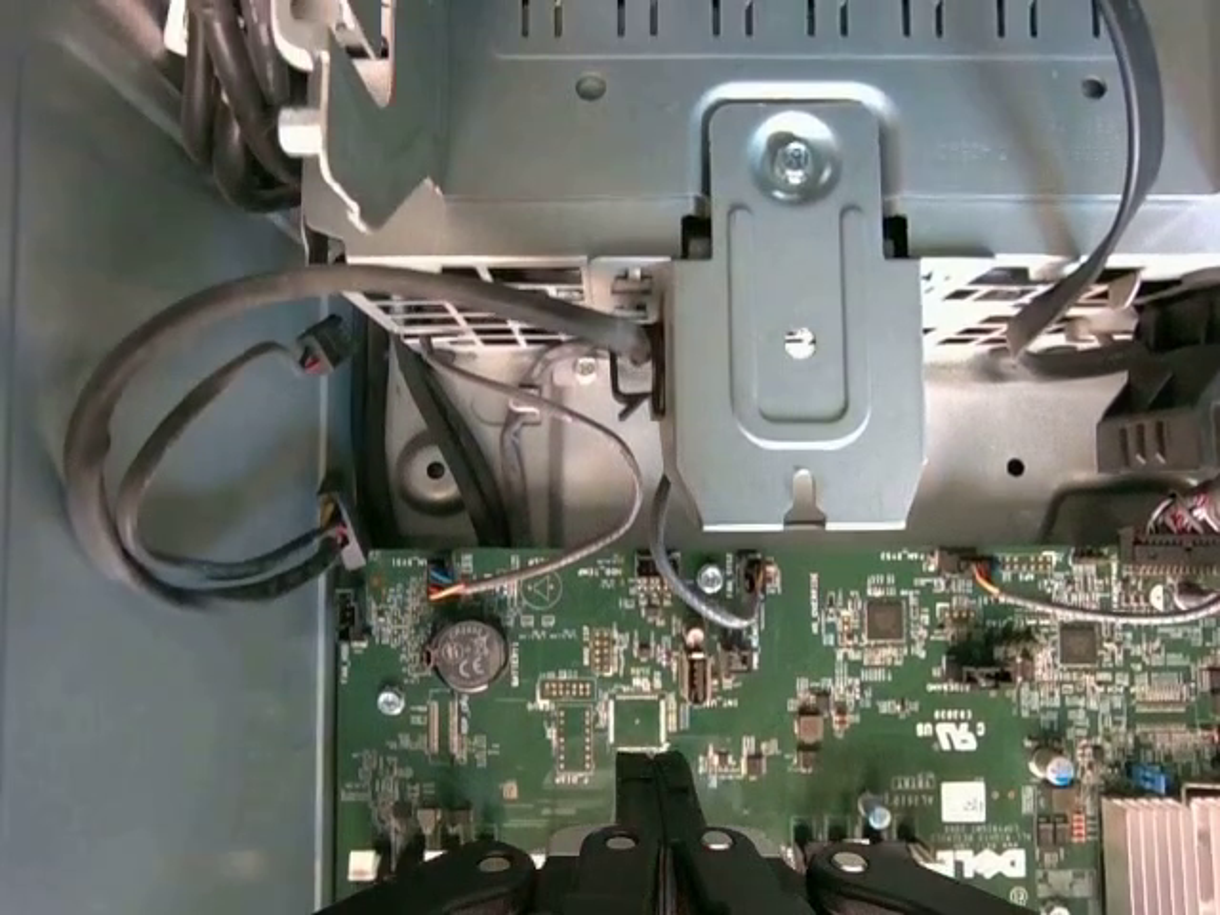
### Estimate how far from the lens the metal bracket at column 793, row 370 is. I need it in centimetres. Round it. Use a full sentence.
The metal bracket at column 793, row 370 sits 14 centimetres from the camera.

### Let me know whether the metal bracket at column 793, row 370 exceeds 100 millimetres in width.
no

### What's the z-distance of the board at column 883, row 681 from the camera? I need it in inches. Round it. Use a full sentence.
Along the camera's viewing axis, the board at column 883, row 681 is 9 inches out.

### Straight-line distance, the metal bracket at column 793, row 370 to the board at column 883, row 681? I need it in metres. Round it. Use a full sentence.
Between the metal bracket at column 793, row 370 and the board at column 883, row 681, the distance is 0.12 metres.

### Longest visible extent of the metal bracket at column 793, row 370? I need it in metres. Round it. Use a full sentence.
In real life, the metal bracket at column 793, row 370 is about 0.08 metres long.

